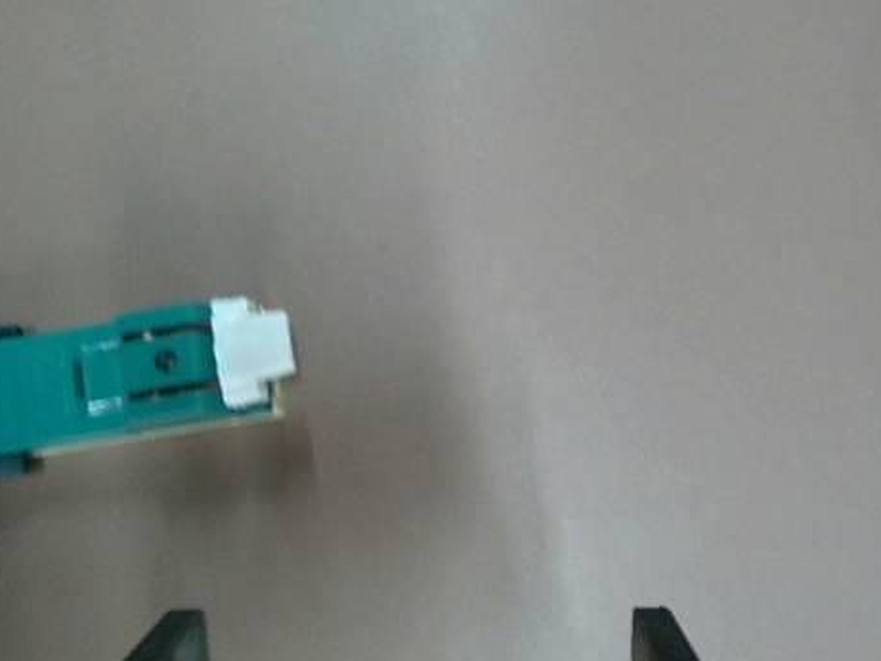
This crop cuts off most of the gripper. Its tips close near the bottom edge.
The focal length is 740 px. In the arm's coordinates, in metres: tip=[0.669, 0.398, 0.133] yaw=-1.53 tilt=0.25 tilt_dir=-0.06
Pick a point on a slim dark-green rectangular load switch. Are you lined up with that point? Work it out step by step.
Slim dark-green rectangular load switch: pixel (107, 383)
Where the gripper would land: (428, 559)
Error right in the image ≈ -0.119 m
Error up in the image ≈ 0.071 m
Image right, in the arm's axes = (cos(yaw), sin(yaw)) = (cos(-1.53), sin(-1.53)) = (0.041, -0.999)
Image up, in the arm's axes = (-sin(yaw), cos(yaw)) = (0.999, 0.041)
Move = error right × image right + error up × image up = -0.119 × (0.041, -0.999) + 0.071 × (0.999, 0.041) = (0.066, 0.122) m
Target = tip + move = (0.669, 0.398) + (0.066, 0.122) = (0.735, 0.520) m
Distance to move = √(0.066² + 0.122²) = 0.139 m
Lined up (within 0.02 m)? 0.139 ≥ 0.02, so no
